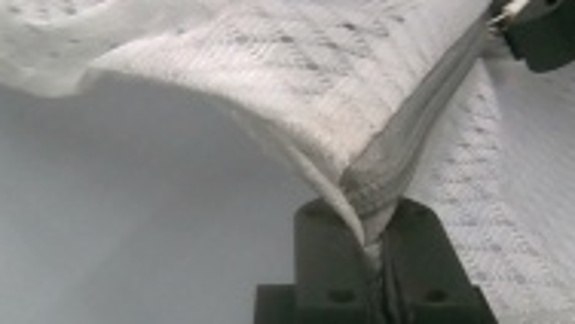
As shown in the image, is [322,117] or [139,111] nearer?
[322,117]

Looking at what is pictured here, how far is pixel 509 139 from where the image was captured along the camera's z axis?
8.52 inches

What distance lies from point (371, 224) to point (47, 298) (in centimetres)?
8.9

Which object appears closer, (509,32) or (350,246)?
(350,246)

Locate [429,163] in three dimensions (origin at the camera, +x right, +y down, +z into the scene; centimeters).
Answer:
(3.3, 0.1, 15.5)

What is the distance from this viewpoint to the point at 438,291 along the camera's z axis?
8.2 cm

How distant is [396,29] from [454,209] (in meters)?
0.045

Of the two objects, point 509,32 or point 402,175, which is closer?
point 402,175

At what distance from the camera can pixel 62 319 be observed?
153 mm

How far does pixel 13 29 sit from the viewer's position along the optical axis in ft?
0.494

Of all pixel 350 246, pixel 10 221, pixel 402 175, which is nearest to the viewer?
pixel 350 246

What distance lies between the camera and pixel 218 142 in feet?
0.648

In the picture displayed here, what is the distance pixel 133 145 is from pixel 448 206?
0.090m

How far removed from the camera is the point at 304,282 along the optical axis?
0.276ft

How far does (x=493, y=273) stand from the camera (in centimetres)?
16.2

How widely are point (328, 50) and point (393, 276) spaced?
5.5cm

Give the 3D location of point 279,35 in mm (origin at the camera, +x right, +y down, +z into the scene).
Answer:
(-1, -24, 129)

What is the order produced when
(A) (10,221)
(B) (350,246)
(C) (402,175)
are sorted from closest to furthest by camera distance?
(B) (350,246) → (C) (402,175) → (A) (10,221)

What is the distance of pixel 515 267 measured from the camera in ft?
0.550

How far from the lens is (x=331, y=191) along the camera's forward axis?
104 mm

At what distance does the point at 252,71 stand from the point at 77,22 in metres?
0.053

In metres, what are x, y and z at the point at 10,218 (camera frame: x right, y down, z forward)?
(-0.070, 0.014, 0.167)
